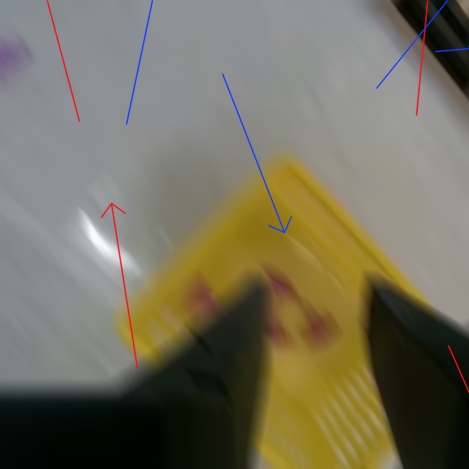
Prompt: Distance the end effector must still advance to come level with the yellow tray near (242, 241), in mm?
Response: 136

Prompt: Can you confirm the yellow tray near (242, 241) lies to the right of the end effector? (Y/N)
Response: N.

